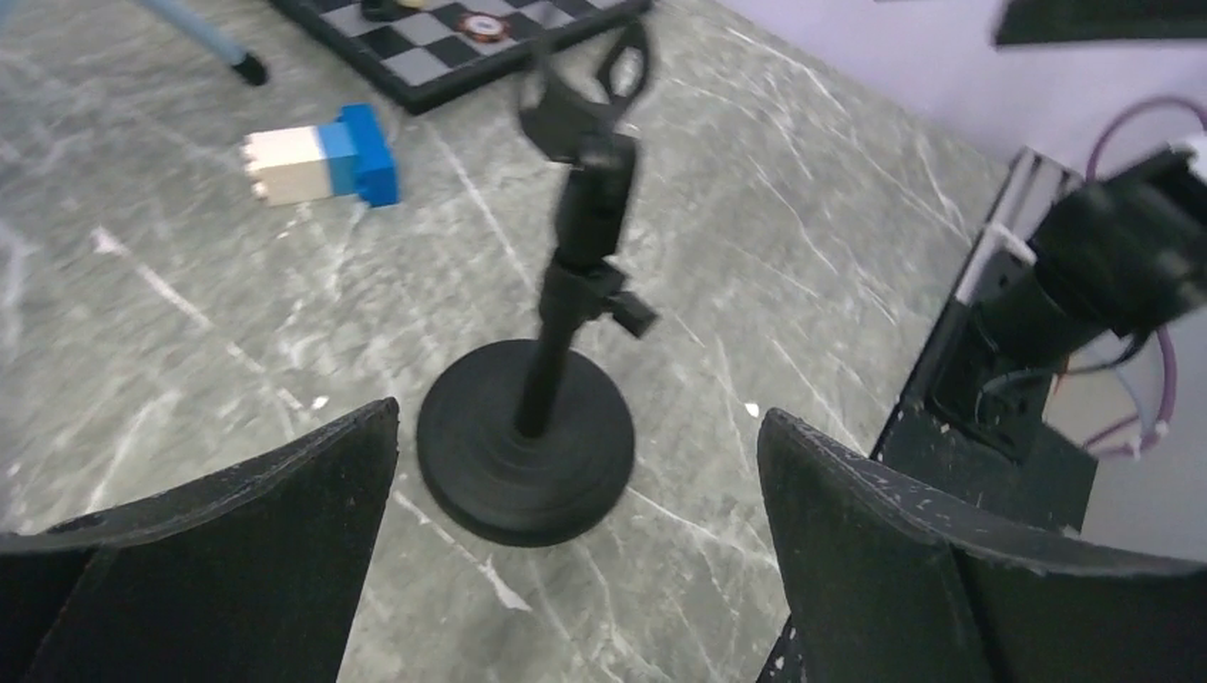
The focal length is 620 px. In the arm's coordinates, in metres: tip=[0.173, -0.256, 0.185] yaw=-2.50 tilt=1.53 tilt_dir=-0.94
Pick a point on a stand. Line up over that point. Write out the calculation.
Stand: at (547, 370)
Where the gripper would land: (508, 601)
Gap right in the picture ≈ 0.001 m
Gap up in the picture ≈ 0.072 m
Picture right, in the arm's axes = (cos(yaw), sin(yaw)) = (cos(-2.50), sin(-2.50)) = (-0.801, -0.598)
Picture up, in the arm's axes = (-sin(yaw), cos(yaw)) = (0.598, -0.801)
Move = gap right × picture right + gap up × picture up = 0.001 × (-0.801, -0.598) + 0.072 × (0.598, -0.801) = (0.042, -0.058) m
New position = tip + move = (0.173, -0.256) + (0.042, -0.058) = (0.215, -0.314) m
Distance to move = √(0.042² + (-0.058)²) = 0.072 m
Lined up to begin with (within 0.02 m)? 0.072 ≥ 0.02, so no
